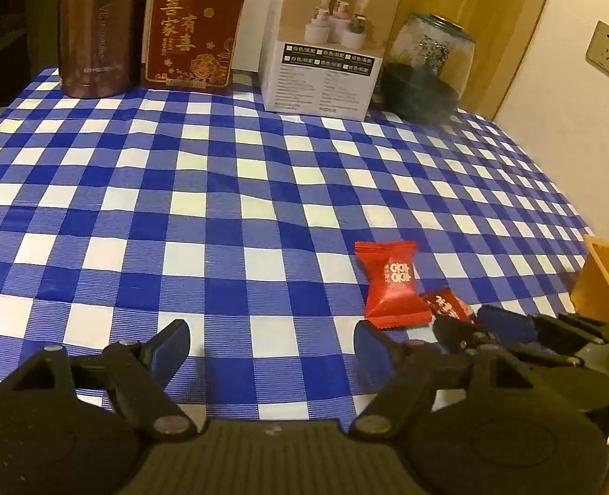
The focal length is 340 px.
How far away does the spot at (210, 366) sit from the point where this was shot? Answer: around 17.5cm
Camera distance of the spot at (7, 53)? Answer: around 42.1cm
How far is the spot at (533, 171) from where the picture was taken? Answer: around 51.4cm
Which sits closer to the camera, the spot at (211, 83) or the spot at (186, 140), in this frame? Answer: the spot at (186, 140)
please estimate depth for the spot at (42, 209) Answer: around 20.5cm
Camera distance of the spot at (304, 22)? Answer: around 31.8cm
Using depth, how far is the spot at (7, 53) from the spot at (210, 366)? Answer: around 76.4cm
